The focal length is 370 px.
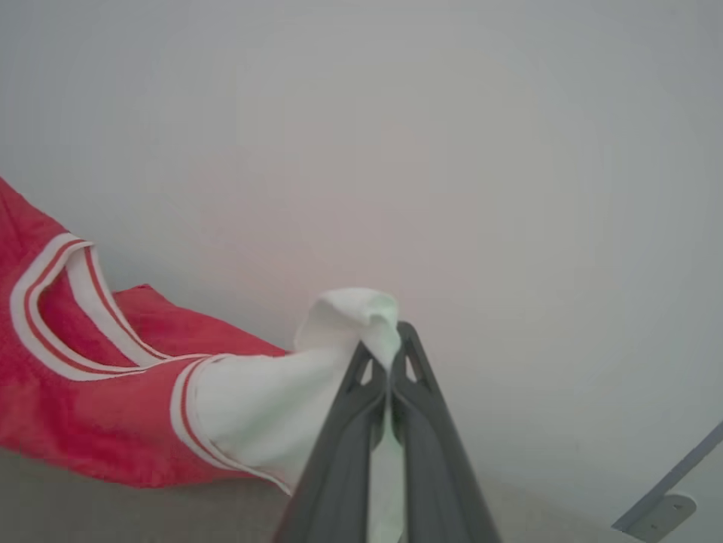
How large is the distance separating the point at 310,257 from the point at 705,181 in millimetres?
374

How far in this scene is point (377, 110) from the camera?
13.63 inches

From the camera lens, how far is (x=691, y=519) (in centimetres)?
42.5

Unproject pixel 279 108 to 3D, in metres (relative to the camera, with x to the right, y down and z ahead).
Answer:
(-0.082, -0.163, 0.377)

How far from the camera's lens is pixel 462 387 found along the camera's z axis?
433mm

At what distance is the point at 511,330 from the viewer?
0.387 meters

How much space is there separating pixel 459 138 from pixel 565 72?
3.78 inches

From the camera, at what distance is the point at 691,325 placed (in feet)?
1.074

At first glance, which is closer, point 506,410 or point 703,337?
point 703,337

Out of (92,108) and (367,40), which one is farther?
(92,108)

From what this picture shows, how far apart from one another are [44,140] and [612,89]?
0.655 m

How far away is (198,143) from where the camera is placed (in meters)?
0.423

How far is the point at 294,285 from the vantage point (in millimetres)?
456

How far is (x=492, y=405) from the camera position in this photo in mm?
430

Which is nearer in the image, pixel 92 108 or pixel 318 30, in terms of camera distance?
pixel 318 30

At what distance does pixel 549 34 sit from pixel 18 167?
0.667 m

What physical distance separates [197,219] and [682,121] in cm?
49.4

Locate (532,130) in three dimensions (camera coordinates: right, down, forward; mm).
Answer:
(146, -121, 310)

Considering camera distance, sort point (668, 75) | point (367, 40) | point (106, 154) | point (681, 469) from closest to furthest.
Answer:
point (668, 75) < point (367, 40) < point (681, 469) < point (106, 154)

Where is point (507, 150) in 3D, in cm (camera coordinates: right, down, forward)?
(12.9, -10.7, 32.3)

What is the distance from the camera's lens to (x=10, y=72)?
473 mm

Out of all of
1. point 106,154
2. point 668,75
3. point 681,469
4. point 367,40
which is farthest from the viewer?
point 106,154

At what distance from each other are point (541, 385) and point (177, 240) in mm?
472
